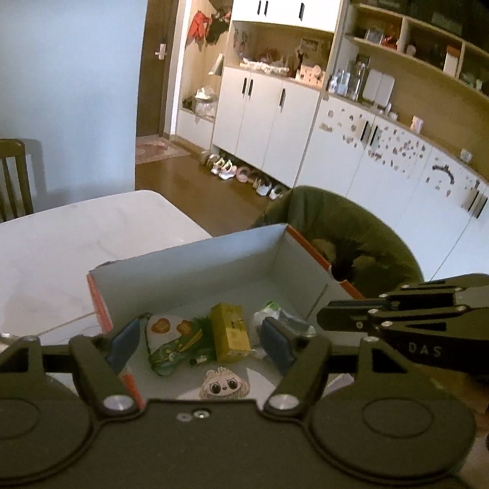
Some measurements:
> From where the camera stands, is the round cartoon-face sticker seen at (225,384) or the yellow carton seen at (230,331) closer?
the round cartoon-face sticker
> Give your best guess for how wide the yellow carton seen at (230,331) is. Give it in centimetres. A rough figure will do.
approx. 4 cm
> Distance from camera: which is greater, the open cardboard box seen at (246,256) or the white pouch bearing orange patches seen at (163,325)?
the open cardboard box
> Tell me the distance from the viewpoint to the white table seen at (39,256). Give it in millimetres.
approx. 412 mm
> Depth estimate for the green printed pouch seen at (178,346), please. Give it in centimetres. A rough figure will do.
approx. 30 cm
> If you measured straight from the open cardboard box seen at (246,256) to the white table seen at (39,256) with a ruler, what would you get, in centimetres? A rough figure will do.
approx. 33 cm
